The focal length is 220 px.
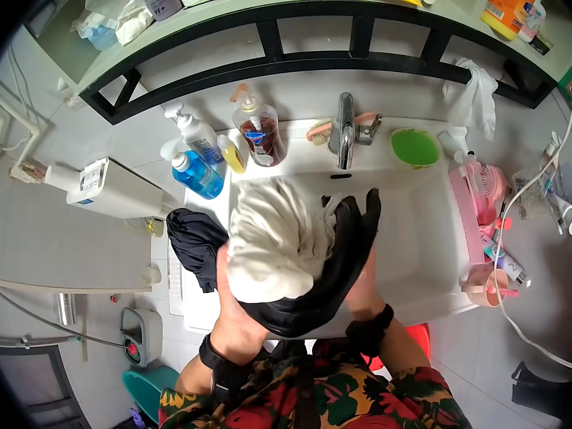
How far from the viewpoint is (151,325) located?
129.8 centimetres

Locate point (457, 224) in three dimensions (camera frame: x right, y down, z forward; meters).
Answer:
(0.413, 0.025, 0.412)

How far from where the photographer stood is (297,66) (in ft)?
0.722

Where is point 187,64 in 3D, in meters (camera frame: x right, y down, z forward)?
(-0.220, -0.324, 0.361)

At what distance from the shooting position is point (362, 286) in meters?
0.331

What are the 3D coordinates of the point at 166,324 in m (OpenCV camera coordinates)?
(-0.891, 0.802, 1.294)

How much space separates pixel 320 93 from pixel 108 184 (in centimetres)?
71.7

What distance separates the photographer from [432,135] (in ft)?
1.484

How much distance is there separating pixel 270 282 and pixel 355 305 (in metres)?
0.238

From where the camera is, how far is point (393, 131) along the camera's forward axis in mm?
466

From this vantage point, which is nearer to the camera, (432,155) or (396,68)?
(396,68)

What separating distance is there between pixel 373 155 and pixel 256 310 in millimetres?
435

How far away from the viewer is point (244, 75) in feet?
0.748

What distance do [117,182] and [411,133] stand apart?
3.075 feet

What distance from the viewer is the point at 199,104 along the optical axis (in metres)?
0.416

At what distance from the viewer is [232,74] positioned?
0.223 meters

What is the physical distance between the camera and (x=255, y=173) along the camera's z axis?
512 millimetres

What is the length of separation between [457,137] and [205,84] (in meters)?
0.615

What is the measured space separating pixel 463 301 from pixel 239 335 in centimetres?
52.6
